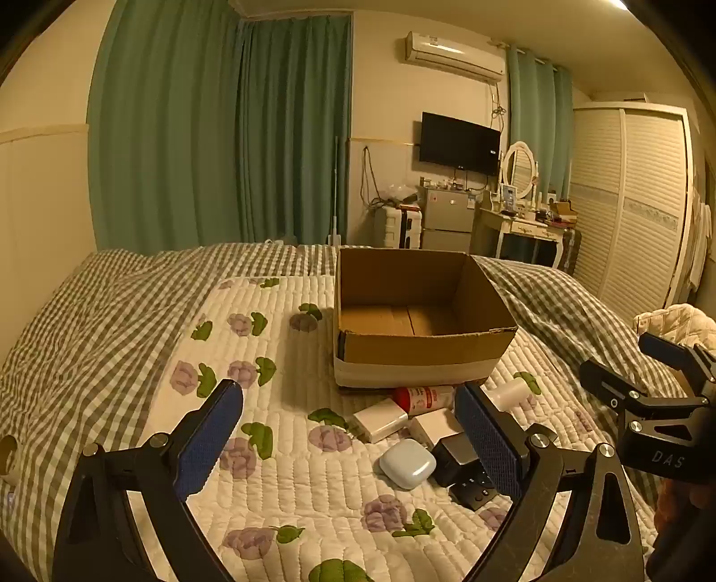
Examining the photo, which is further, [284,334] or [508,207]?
[508,207]

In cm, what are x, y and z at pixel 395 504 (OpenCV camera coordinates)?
(4.5, 18.4, 20.4)

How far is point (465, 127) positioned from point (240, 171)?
1909 mm

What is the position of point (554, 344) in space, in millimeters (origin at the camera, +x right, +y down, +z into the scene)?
(357, 66, 373)

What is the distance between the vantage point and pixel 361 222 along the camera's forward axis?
2251 mm

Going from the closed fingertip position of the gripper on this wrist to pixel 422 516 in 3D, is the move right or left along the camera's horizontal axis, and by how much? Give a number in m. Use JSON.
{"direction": "right", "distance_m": 0.069}

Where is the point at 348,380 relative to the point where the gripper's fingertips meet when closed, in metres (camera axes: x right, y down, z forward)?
(0.002, 0.052, 0.184)

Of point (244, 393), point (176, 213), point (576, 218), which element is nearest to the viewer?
point (244, 393)

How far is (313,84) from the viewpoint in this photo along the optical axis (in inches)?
68.04

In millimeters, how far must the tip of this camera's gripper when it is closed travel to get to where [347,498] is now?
164

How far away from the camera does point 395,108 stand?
5.929ft

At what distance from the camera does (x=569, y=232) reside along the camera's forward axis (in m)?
1.797

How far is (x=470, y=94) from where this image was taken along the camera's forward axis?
1.702 meters

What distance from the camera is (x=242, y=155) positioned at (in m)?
1.911

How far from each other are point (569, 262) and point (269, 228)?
2.766 metres

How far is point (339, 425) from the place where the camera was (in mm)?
297

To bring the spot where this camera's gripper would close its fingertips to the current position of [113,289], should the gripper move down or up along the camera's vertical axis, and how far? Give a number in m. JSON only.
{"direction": "up", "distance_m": 0.066}

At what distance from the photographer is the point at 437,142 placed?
187.3 cm

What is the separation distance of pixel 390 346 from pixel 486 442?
0.205 metres

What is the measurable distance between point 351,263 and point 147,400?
0.339m

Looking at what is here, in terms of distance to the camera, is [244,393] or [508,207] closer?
[244,393]

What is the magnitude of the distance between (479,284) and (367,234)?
198.8cm

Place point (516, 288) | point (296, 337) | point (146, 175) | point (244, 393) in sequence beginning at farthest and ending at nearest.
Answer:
1. point (146, 175)
2. point (516, 288)
3. point (296, 337)
4. point (244, 393)

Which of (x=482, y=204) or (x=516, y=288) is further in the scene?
(x=482, y=204)

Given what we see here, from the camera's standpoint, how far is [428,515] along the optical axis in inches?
7.58

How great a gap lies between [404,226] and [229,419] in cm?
190.2

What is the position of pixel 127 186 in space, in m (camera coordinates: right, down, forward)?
(-0.903, -0.491, 0.782)
